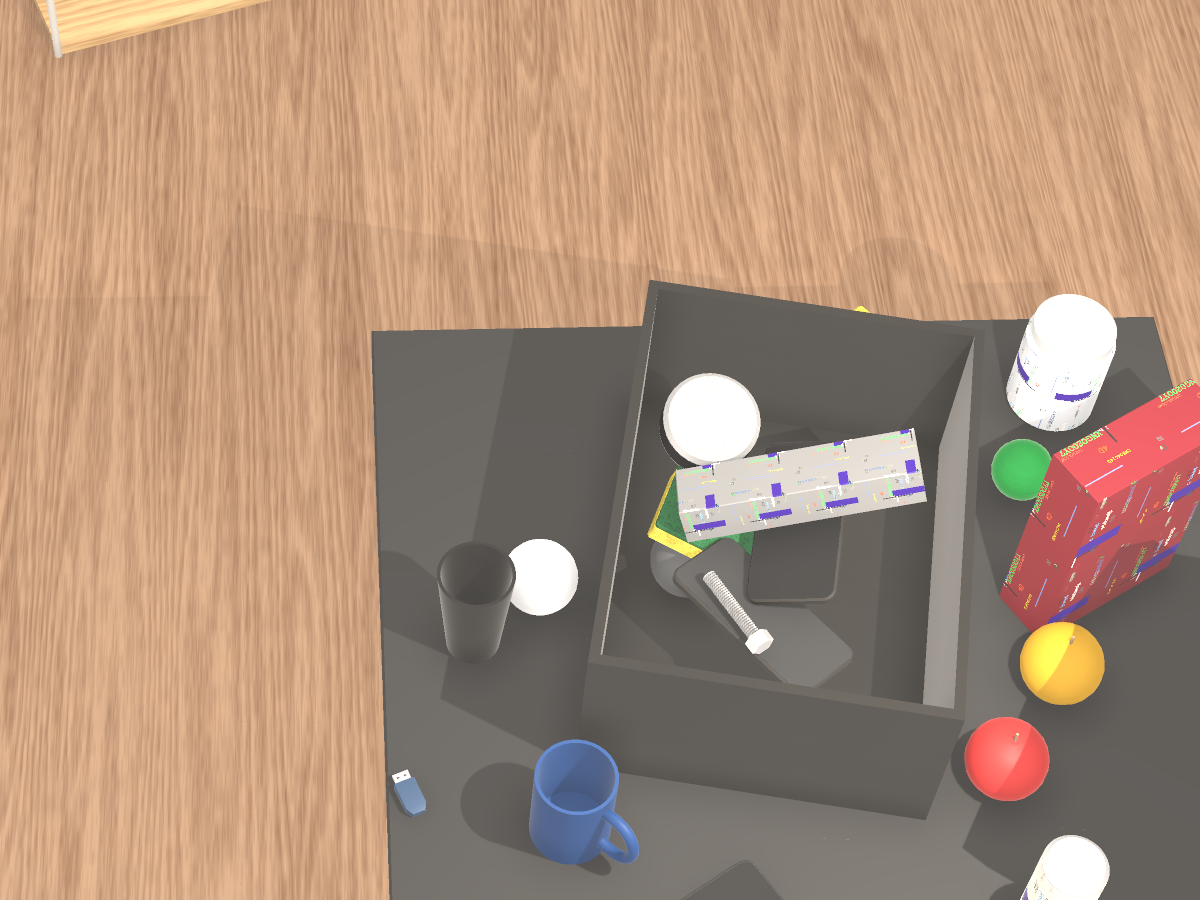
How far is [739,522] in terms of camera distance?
2.026m

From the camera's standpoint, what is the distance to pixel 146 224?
10.336 ft

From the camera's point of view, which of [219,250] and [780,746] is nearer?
[780,746]

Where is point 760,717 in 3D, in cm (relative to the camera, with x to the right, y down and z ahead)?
(12.9, 21.5, 192.6)

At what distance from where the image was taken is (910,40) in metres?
3.456

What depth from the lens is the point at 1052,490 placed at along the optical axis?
6.600 ft

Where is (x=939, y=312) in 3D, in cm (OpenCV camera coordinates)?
(44.7, -18.1, 316.0)

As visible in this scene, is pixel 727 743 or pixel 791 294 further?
pixel 791 294

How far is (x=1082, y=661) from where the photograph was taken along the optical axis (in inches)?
80.89

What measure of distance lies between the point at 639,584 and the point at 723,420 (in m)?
0.176

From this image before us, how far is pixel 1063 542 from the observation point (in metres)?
2.032

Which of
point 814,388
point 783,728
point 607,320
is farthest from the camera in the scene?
point 607,320

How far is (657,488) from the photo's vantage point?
2203 millimetres

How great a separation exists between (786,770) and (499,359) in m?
0.521

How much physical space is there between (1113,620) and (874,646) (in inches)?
8.79

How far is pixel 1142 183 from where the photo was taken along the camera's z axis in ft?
10.903

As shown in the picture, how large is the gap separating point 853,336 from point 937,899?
50.1 cm
